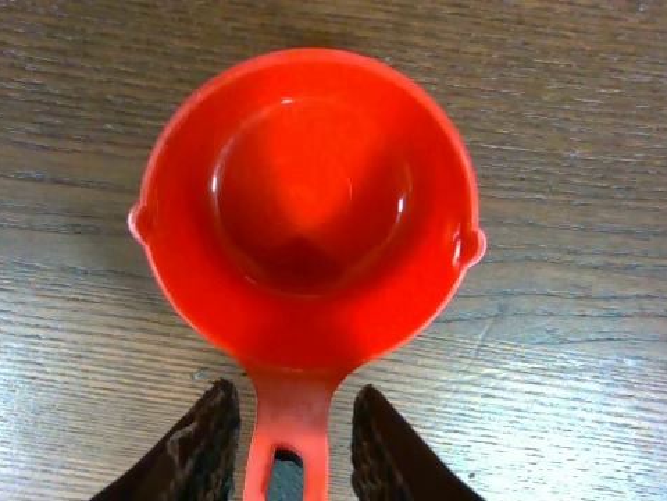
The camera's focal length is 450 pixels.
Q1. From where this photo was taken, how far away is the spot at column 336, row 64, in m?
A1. about 0.086 meters

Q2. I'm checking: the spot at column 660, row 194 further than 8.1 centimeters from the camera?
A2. yes

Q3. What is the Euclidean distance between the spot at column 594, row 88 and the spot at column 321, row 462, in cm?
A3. about 10.6 centimeters

